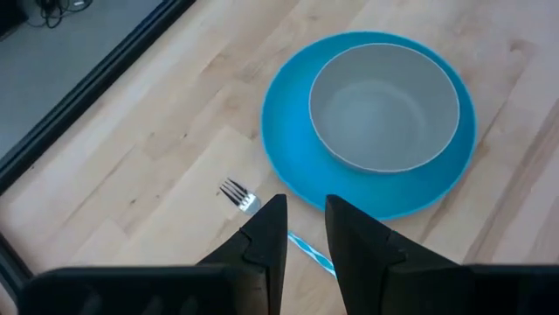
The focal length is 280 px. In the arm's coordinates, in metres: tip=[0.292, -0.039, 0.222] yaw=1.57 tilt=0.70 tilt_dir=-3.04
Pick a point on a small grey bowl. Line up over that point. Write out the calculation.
Small grey bowl: pixel (385, 105)
Going straight down, the gripper lands at: (309, 244)
Gap right in the picture ≈ 0.103 m
Gap up in the picture ≈ 0.169 m
Picture right, in the arm's axes = (cos(yaw), sin(yaw)) = (cos(1.57), sin(1.57)) = (0.001, 1.000)
Picture up, in the arm's axes = (-sin(yaw), cos(yaw)) = (-1.000, 0.001)
Move = gap right × picture right + gap up × picture up = 0.103 × (0.001, 1.000) + 0.169 × (-1.000, 0.001) = (-0.169, 0.103) m
New position = tip + move = (0.292, -0.039) + (-0.169, 0.103) = (0.123, 0.064) m
Distance to move = √((-0.169)² + 0.103²) = 0.198 m
Already lined up (within 0.02 m)? 0.198 ≥ 0.02, so no
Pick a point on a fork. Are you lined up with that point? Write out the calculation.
Fork: pixel (241, 197)
Going straight down, the gripper lands at: (309, 244)
Gap right in the picture ≈ -0.083 m
Gap up in the picture ≈ 0.058 m
Picture right, in the arm's axes = (cos(yaw), sin(yaw)) = (cos(1.57), sin(1.57)) = (0.001, 1.000)
Picture up, in the arm's axes = (-sin(yaw), cos(yaw)) = (-1.000, 0.001)
Move = gap right × picture right + gap up × picture up = -0.083 × (0.001, 1.000) + 0.058 × (-1.000, 0.001) = (-0.058, -0.083) m
New position = tip + move = (0.292, -0.039) + (-0.058, -0.083) = (0.234, -0.122) m
Distance to move = √((-0.058)² + (-0.083)²) = 0.101 m
Lined up (within 0.02 m)? 0.101 ≥ 0.02, so no
